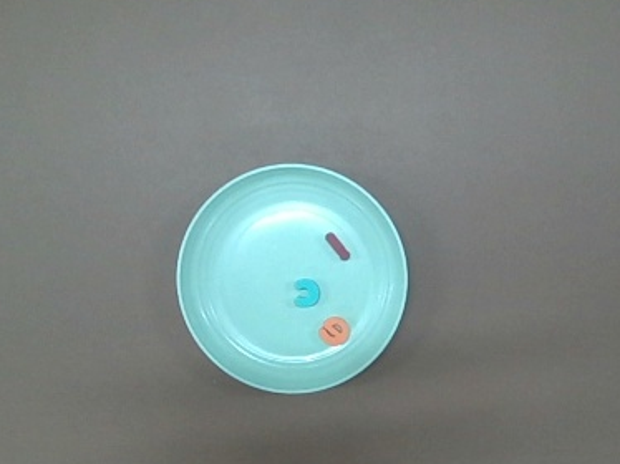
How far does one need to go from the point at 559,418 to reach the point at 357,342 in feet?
0.665

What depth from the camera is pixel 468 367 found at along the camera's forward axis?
57.2 centimetres

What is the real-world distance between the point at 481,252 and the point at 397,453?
199 mm

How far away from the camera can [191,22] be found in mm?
571

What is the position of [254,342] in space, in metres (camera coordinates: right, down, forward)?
(-0.049, 0.099, 0.568)

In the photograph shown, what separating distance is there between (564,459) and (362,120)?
0.362m

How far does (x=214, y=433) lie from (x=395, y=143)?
0.308 metres

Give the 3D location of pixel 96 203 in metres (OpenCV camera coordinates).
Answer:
(-0.188, -0.025, 0.577)

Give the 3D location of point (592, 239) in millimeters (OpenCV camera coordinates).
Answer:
(252, 7, 567)

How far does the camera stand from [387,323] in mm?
550

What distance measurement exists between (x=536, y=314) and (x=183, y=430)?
0.339 meters

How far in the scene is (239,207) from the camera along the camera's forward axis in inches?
22.17

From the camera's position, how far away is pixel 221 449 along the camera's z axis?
0.578 metres

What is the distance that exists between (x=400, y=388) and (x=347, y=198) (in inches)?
7.06

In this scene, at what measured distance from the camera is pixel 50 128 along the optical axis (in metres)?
0.576

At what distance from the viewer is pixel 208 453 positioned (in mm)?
579

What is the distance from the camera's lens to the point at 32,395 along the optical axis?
0.581 m

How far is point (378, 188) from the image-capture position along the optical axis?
0.571 m
